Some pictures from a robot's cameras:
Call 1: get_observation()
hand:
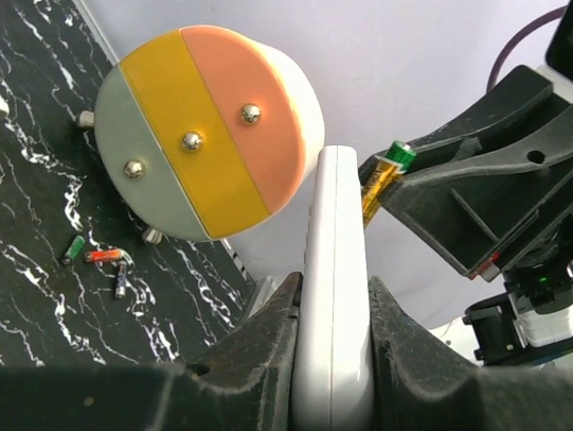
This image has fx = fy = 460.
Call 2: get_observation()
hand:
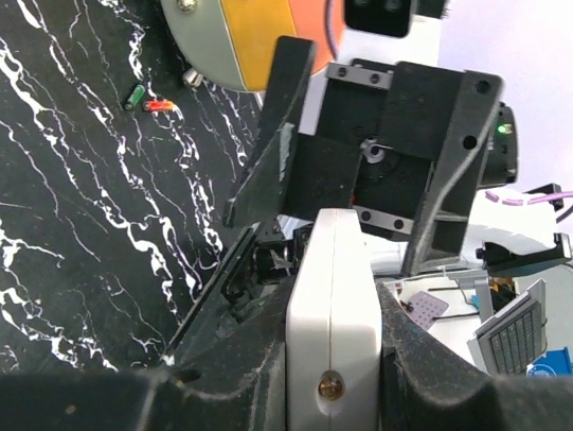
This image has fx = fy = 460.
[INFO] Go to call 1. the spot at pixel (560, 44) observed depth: 23.1 cm
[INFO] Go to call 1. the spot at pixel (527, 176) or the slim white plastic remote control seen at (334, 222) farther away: the spot at pixel (527, 176)
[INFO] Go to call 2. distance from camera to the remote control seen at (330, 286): 10.1 cm
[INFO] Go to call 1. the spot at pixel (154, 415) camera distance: 3.7 cm
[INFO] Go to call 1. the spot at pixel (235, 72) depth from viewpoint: 49.9 cm
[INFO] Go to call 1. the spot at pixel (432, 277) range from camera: 81.6 cm
